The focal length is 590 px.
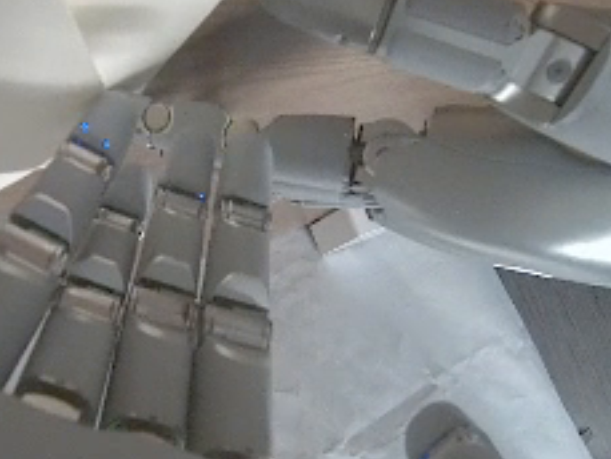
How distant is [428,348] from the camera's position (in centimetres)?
84.1

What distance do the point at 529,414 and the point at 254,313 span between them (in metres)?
0.905

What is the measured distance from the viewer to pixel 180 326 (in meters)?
0.107

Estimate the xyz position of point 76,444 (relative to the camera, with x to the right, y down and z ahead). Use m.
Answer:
(-0.028, 0.024, 0.066)

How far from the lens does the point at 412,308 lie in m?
0.869

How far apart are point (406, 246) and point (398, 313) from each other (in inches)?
5.20

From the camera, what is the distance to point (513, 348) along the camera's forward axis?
0.990 m

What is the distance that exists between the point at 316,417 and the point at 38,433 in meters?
0.602

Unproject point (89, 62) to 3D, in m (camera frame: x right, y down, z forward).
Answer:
(-0.069, -0.049, 0.183)

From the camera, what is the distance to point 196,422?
0.317ft

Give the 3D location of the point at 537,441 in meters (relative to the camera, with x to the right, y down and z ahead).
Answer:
(0.317, 0.283, 0.903)

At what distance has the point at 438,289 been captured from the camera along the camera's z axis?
0.937 meters

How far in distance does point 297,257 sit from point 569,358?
150.7 cm

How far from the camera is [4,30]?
0.149 m

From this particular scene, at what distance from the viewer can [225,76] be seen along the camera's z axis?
24.4 cm

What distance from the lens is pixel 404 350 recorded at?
804mm
